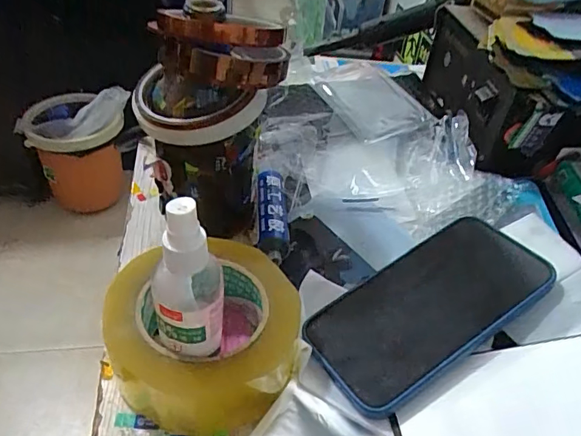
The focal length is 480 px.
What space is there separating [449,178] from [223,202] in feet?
0.651

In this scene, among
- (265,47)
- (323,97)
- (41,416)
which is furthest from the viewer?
(41,416)

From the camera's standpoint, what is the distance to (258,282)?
12.36 inches

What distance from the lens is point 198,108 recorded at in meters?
0.318

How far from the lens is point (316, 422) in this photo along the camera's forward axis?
282 mm

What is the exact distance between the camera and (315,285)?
360 millimetres

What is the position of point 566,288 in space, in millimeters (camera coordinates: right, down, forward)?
(184, 47, 329)

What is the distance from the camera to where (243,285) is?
333 millimetres

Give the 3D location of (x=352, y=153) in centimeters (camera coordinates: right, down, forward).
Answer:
(5.8, -6.1, 45.9)

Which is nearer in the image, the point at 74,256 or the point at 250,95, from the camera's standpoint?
the point at 250,95

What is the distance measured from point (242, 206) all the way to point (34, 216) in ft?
4.392

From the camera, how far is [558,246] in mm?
353

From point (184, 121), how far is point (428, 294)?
20.1 cm

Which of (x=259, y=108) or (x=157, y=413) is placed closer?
(x=157, y=413)

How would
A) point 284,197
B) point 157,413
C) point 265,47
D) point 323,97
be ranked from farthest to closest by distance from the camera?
point 323,97 → point 284,197 → point 265,47 → point 157,413

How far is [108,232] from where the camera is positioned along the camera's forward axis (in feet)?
4.798

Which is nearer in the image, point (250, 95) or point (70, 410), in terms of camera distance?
point (250, 95)

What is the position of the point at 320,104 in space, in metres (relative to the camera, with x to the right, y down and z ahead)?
(0.031, -0.115, 0.490)

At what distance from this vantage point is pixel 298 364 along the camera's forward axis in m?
0.312

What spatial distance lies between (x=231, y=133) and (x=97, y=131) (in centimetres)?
113.2

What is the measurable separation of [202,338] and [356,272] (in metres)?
0.142

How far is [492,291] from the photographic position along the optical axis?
0.323 meters

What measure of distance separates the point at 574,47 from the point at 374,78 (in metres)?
0.185
